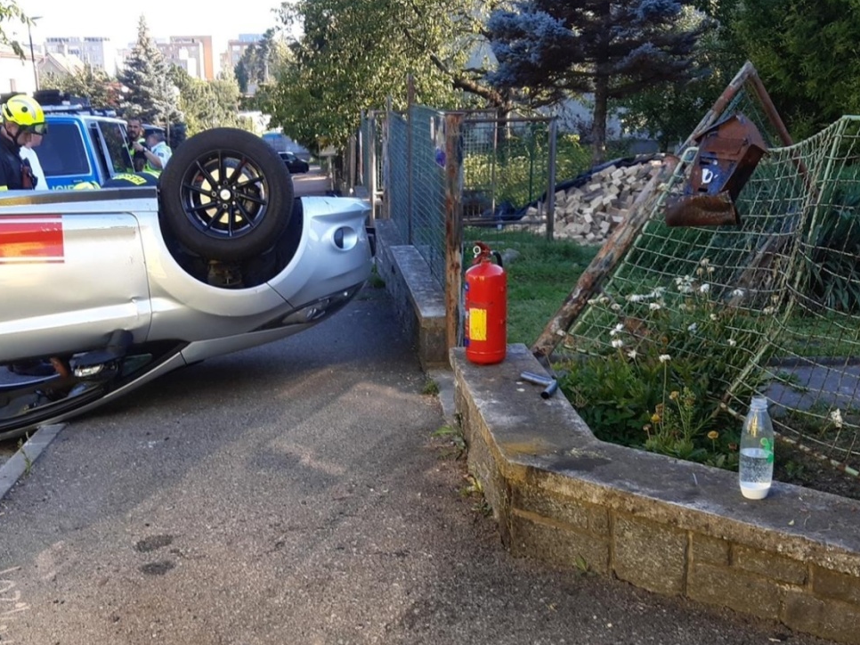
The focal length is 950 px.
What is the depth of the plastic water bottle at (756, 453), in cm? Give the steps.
Edge pixels: (756, 395), (756, 499)
Actual size: about 36.5 cm
Size in the image = 499 - 395 = 104 px
Depth = focal length * actual size / size in the image = 950 * 36.5 / 104 = 333.4 cm
